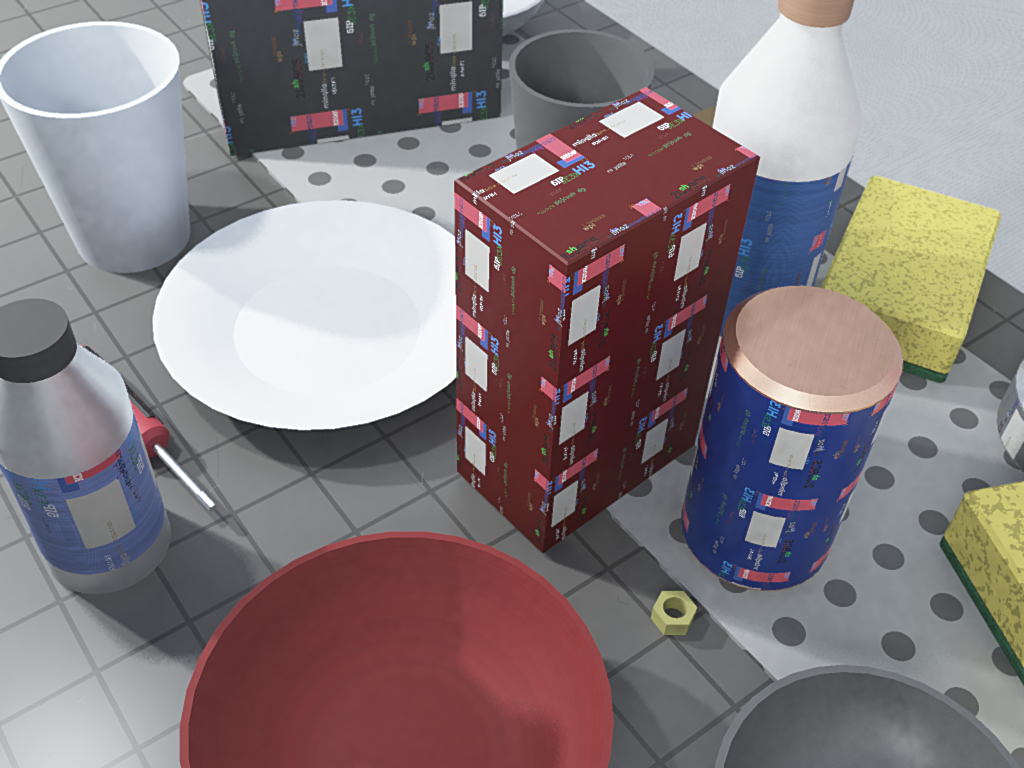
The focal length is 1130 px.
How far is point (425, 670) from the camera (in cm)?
45.1
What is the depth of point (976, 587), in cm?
47.7
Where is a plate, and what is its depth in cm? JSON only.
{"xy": [313, 315], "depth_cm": 58.6}
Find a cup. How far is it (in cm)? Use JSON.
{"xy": [109, 152], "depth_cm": 54.7}
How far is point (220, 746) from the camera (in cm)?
40.4
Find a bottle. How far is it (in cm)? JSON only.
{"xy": [75, 455], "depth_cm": 41.4}
